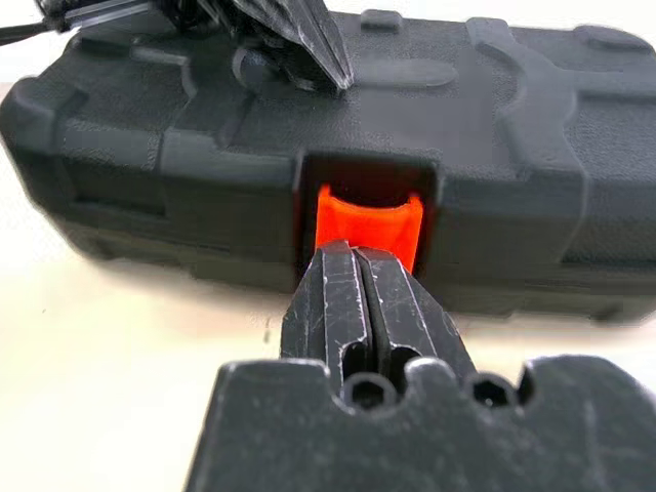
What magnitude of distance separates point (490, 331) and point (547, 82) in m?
0.091

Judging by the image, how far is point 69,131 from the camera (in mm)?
115

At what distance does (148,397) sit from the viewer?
125mm

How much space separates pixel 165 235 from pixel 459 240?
0.292 ft

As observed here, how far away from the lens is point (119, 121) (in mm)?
117

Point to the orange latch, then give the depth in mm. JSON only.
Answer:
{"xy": [369, 226], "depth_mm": 110}

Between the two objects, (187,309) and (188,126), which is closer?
(188,126)

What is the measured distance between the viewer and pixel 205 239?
12.6cm

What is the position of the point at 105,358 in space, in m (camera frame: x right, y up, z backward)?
(-0.073, -0.038, -0.133)

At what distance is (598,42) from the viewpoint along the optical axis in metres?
0.170

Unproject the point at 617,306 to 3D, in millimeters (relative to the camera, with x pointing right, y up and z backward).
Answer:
(98, -22, -136)

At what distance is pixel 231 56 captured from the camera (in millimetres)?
147

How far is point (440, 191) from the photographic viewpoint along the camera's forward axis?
0.341ft

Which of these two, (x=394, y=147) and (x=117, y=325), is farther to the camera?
(x=117, y=325)

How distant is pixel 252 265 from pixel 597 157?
10.5cm

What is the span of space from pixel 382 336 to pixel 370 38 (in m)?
0.147

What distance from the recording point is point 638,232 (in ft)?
0.358

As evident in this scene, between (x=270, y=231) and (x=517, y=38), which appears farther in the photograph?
(x=517, y=38)
